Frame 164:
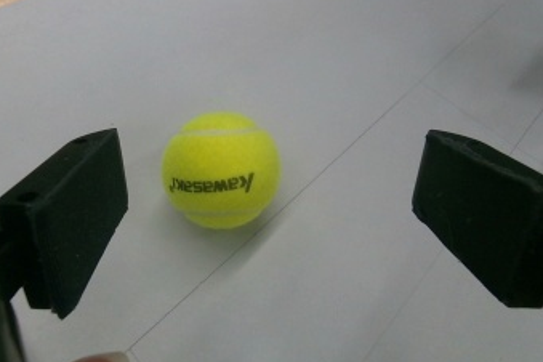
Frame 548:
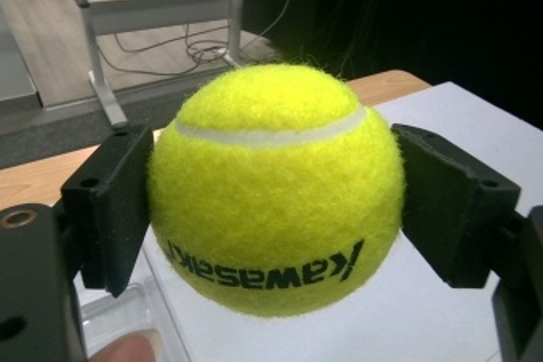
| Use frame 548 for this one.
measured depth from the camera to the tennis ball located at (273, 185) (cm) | 7.8 |
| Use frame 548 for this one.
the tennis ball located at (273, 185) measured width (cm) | 7.0 |
